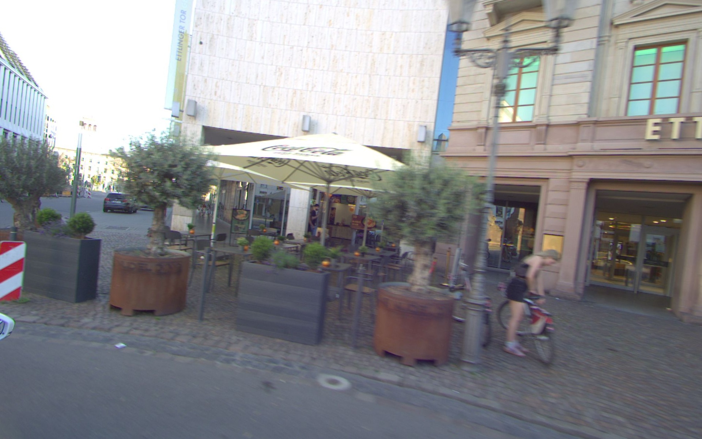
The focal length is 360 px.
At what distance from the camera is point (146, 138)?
4642 millimetres

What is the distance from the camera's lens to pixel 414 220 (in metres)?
4.18

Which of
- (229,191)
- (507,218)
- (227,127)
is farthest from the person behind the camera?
(229,191)

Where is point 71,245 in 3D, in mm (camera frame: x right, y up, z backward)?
(-3850, -215, -4939)

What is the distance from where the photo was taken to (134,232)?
46.2ft

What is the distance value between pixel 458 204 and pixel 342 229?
2160 cm

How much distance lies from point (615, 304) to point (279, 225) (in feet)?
53.1

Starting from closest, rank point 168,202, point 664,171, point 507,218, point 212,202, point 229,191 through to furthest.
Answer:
point 168,202 → point 212,202 → point 664,171 → point 507,218 → point 229,191

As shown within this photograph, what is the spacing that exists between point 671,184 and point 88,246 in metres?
12.9

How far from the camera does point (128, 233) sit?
13.6m

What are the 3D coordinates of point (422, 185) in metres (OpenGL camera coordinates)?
(0.75, 0.45, -3.90)

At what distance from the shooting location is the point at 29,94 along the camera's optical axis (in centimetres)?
4521

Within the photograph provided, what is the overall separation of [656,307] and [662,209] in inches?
132

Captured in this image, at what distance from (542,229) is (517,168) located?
1.97 m

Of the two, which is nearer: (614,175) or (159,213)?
(159,213)

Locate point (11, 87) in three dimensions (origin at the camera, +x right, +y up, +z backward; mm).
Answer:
(-38468, 15342, -40754)

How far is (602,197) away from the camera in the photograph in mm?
11442

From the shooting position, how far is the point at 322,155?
5.57 m

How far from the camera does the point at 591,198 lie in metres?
10.4

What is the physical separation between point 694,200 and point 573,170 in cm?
290

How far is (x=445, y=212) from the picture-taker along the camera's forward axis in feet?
12.1

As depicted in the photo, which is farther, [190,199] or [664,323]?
[664,323]
